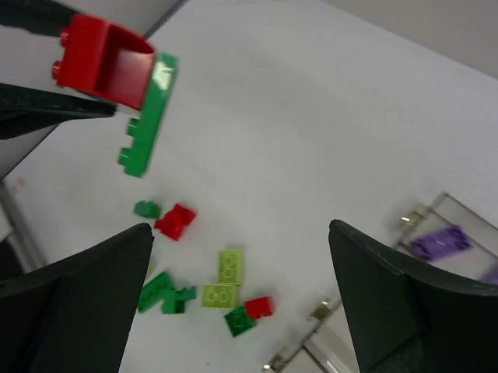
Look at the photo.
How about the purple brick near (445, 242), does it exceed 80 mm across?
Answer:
No
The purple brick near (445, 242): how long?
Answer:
About 63 mm
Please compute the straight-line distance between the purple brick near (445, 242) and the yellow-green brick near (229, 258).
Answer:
About 276 mm
